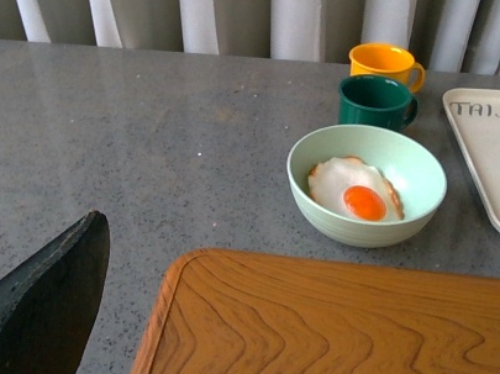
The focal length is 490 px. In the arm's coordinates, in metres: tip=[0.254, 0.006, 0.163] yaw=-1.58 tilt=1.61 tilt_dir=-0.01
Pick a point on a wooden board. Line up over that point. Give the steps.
Wooden board: at (252, 333)
Where the gripper would land: below the image
Error right in the image ≈ -0.007 m
Error up in the image ≈ 0.140 m
Image right, in the arm's axes = (cos(yaw), sin(yaw)) = (cos(-1.58), sin(-1.58)) = (-0.009, -1.000)
Image up, in the arm's axes = (-sin(yaw), cos(yaw)) = (1.000, -0.009)
Move = error right × image right + error up × image up = -0.007 × (-0.009, -1.000) + 0.140 × (1.000, -0.009) = (0.140, 0.006) m
Goal = tip + move = (0.254, 0.006) + (0.140, 0.006) = (0.394, 0.012) m
Length of the move = √(0.140² + 0.006²) = 0.140 m
Already lined up (within 0.02 m)? 0.140 ≥ 0.02, so no
